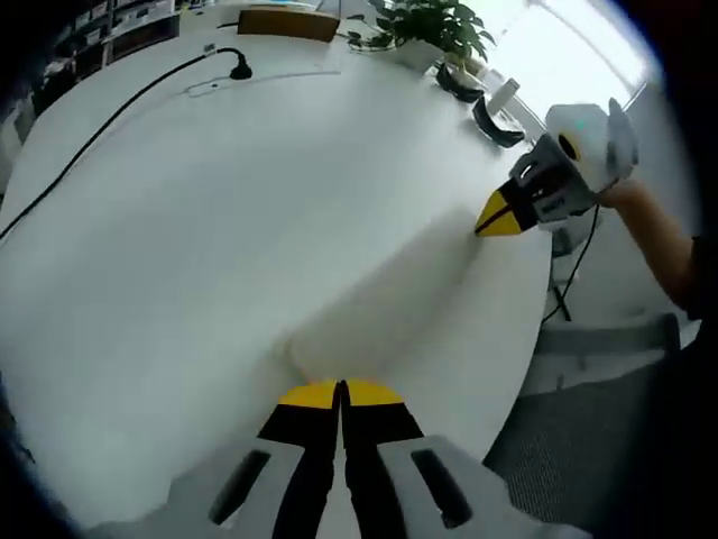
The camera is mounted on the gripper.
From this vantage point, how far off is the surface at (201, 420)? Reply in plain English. Looking through the camera, the surface at (201, 420) is about 10.9 centimetres away.
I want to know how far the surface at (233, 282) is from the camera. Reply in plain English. The surface at (233, 282) appears at a camera distance of 15.4 centimetres.
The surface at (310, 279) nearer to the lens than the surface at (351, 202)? Yes
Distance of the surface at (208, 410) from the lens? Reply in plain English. The depth of the surface at (208, 410) is 11.4 centimetres.
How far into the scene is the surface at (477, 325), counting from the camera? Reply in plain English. The surface at (477, 325) appears at a camera distance of 21.7 centimetres.
